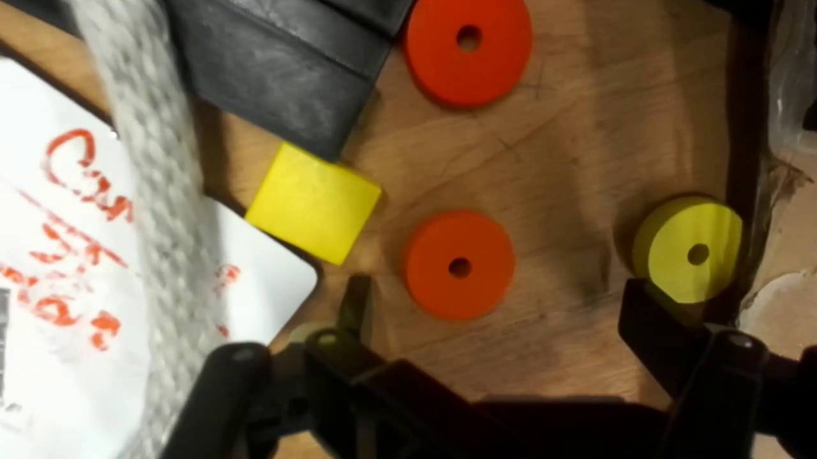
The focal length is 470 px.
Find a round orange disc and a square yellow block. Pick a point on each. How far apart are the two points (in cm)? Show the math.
Round orange disc: pixel (459, 291), depth ≈ 15.0 cm
Square yellow block: pixel (312, 204), depth ≈ 13.7 cm
Gap in the image plane ≈ 5.2 cm
Depth gap = 15.0 - 13.7 = 1.3 cm
Total distance = √(gap in the image plane² + depth gap²) = √(5.2² + 1.3²) = 5.4 cm
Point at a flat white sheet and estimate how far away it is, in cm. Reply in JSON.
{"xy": [70, 388], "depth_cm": 14.9}
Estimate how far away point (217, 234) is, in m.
0.139
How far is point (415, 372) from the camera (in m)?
0.094
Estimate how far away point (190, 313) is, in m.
0.130
